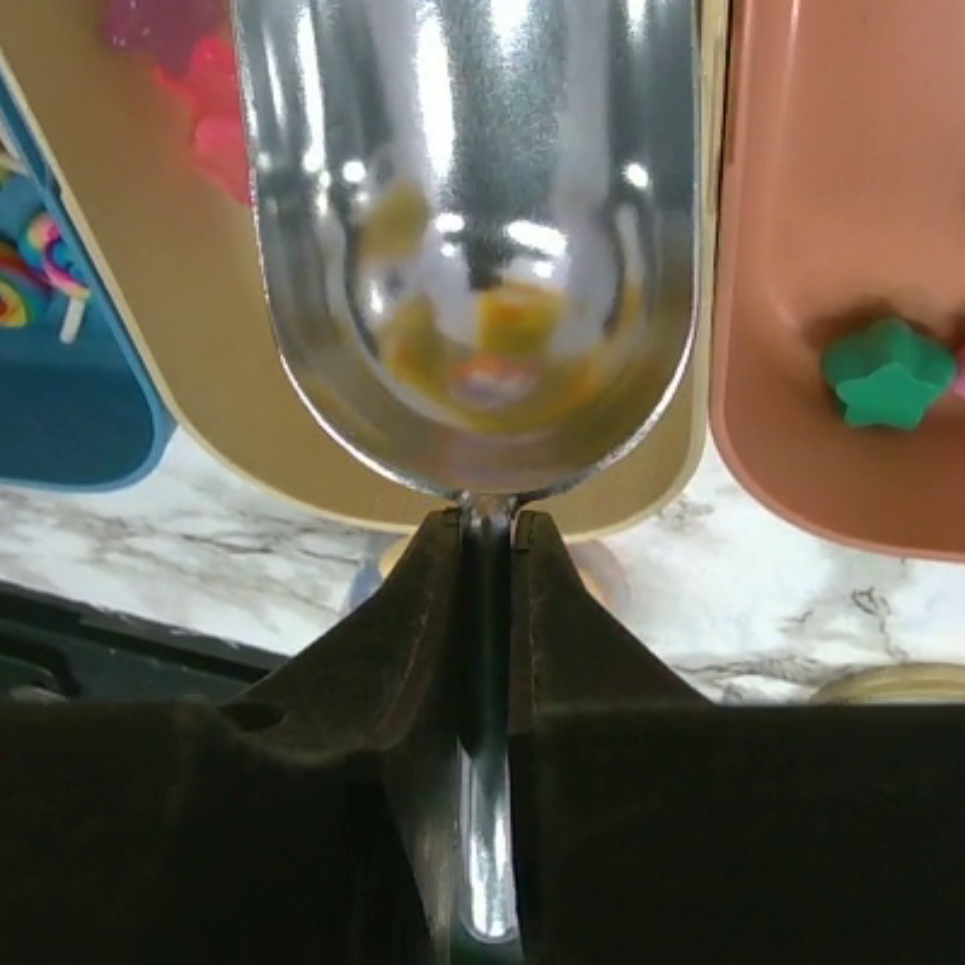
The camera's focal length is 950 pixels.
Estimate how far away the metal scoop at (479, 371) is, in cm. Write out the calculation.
True span ≈ 5.9 cm
Edge pixels: (290, 376), (682, 367)
Apparent span = √((682 − 290)² + (376 − 367)²) = 392 px
Distance from the camera = focal length × true span / apparent span = 950 × 5.9 / 392 = 14.3 cm
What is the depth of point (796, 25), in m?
0.146
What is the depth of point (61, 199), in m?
0.151
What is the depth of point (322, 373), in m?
0.143
